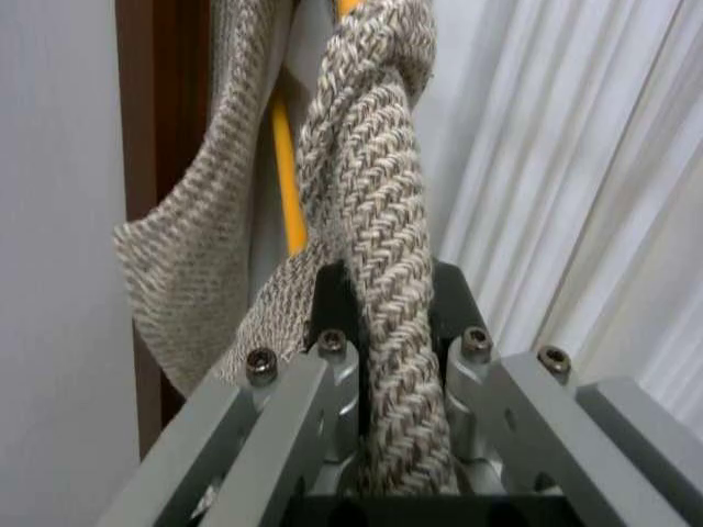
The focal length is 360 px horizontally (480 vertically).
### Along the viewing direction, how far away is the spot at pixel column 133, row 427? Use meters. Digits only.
0.434

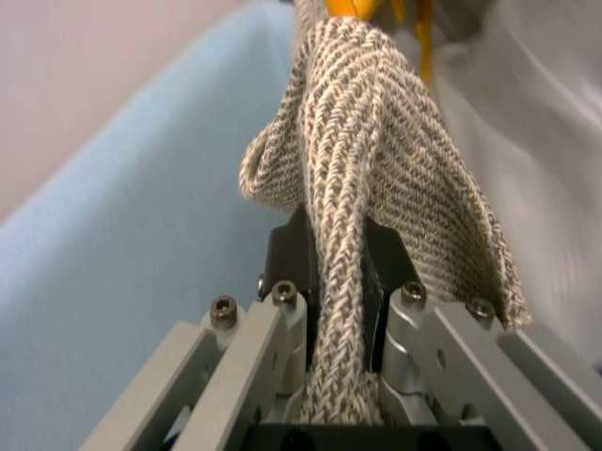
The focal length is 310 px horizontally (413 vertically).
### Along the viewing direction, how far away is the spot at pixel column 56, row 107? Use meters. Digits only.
0.419

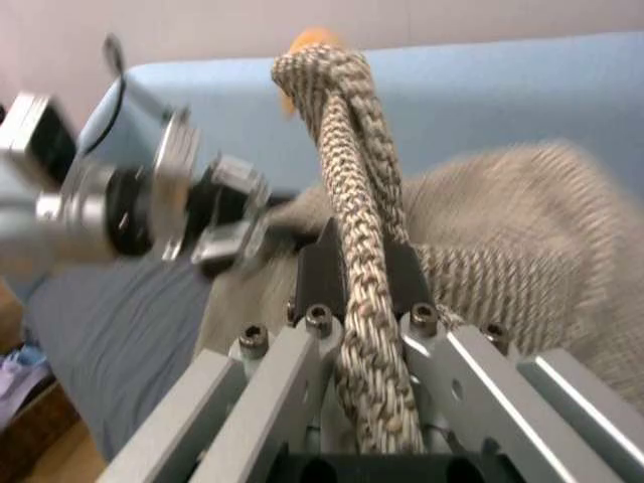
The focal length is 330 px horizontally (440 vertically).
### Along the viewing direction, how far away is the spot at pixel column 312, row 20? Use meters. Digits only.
0.700

